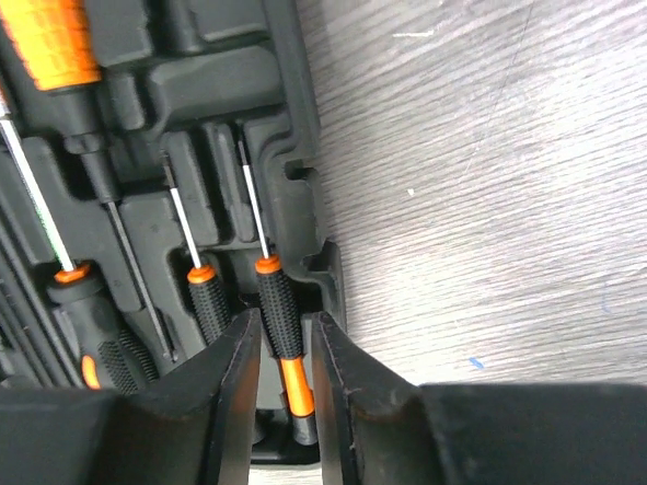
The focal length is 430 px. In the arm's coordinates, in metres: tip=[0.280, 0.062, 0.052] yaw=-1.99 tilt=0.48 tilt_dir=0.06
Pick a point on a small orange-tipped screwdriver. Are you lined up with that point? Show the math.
Small orange-tipped screwdriver: at (278, 301)
Spot straight below the gripper: (297, 290)
Gap right in the picture ≈ -0.007 m
Gap up in the picture ≈ -0.003 m
Picture right, in the arm's axes = (cos(yaw), sin(yaw)) = (cos(-1.99), sin(-1.99)) = (-0.407, -0.913)
Picture up, in the arm's axes = (-sin(yaw), cos(yaw)) = (0.913, -0.407)
Move = gap right × picture right + gap up × picture up = -0.007 × (-0.407, -0.913) + (-0.003) × (0.913, -0.407) = (0.000, 0.008) m
Target = tip + move = (0.280, 0.062) + (0.000, 0.008) = (0.280, 0.070) m
Length of the move = √(0.000² + 0.008²) = 0.008 m
Lined up (within 0.02 m)? 0.008 < 0.02, so yes
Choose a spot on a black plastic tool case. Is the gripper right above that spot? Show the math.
Black plastic tool case: at (195, 70)
Spot straight below the gripper: (297, 290)
Gap right in the picture ≈ -0.040 m
Gap up in the picture ≈ 0.078 m
Picture right, in the arm's axes = (cos(yaw), sin(yaw)) = (cos(-1.99), sin(-1.99)) = (-0.407, -0.913)
Picture up, in the arm's axes = (-sin(yaw), cos(yaw)) = (0.913, -0.407)
Move = gap right × picture right + gap up × picture up = -0.040 × (-0.407, -0.913) + 0.078 × (0.913, -0.407) = (0.087, 0.005) m
Target = tip + move = (0.280, 0.062) + (0.087, 0.005) = (0.367, 0.067) m
Length of the move = √(0.087² + 0.005²) = 0.087 m
Lined up (within 0.02 m)? 0.087 ≥ 0.02, so no
